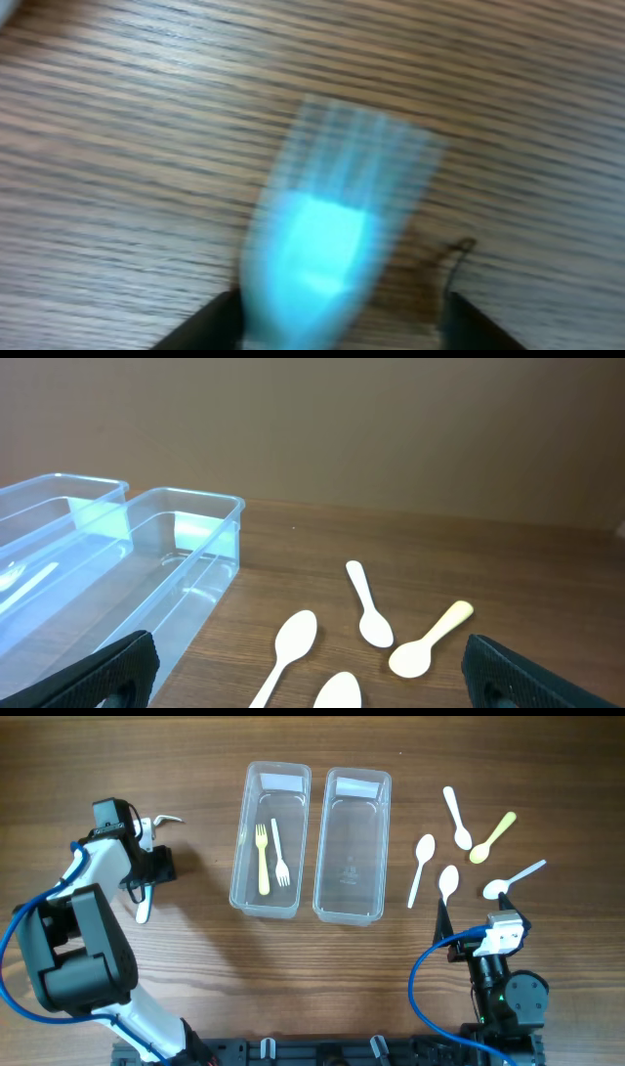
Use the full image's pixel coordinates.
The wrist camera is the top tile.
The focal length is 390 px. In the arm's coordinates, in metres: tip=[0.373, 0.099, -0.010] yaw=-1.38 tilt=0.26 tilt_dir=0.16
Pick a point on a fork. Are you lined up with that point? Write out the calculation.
Fork: pixel (341, 201)
Where the gripper would land: (341, 307)
Gap right in the picture ≈ 0.000 m
Gap up in the picture ≈ 0.027 m
Picture right, in the arm's axes = (cos(yaw), sin(yaw)) = (cos(-1.38), sin(-1.38)) = (0.190, -0.982)
Picture up, in the arm's axes = (-sin(yaw), cos(yaw)) = (0.982, 0.190)
Move = gap right * picture right + gap up * picture up = 0.000 * (0.190, -0.982) + 0.027 * (0.982, 0.190) = (0.027, 0.005) m
New position = tip + move = (0.373, 0.099) + (0.027, 0.005) = (0.400, 0.104) m
Distance to move = sqrt(0.027^2 + 0.005^2) = 0.027 m
Lined up (within 0.02 m)? 0.027 >= 0.02, so no
